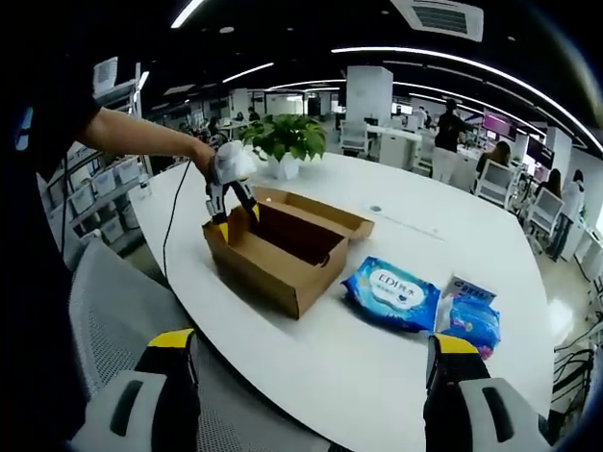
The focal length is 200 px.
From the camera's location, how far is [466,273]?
0.376 metres

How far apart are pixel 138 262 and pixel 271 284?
6.690 feet

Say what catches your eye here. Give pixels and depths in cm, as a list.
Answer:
- smaller blue pack (471, 320): 21.8 cm
- potted plant (288, 138): 76.9 cm
- blue wipes pack (391, 291): 32.0 cm
- white table (380, 378): 22.2 cm
- box (279, 253): 47.4 cm

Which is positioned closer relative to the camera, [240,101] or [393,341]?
[393,341]

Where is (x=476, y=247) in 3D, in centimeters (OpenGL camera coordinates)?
(53.8, -5.6, -45.4)

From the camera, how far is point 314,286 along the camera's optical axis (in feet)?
1.062

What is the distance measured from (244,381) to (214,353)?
80mm

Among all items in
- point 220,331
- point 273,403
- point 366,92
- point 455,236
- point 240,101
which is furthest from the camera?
point 240,101

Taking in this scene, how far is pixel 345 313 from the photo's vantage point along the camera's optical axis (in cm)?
33.2

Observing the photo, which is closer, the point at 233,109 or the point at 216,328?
the point at 216,328

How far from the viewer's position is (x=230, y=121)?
5.223 meters

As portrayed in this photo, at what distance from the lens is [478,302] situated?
23.9 centimetres

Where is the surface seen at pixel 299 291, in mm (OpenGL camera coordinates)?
(-3, -97, -289)

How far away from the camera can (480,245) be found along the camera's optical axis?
18.12 inches

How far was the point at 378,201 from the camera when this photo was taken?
696 millimetres

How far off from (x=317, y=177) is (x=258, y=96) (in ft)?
19.832

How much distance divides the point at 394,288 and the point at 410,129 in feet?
18.532

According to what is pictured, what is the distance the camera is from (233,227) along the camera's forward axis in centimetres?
50.8
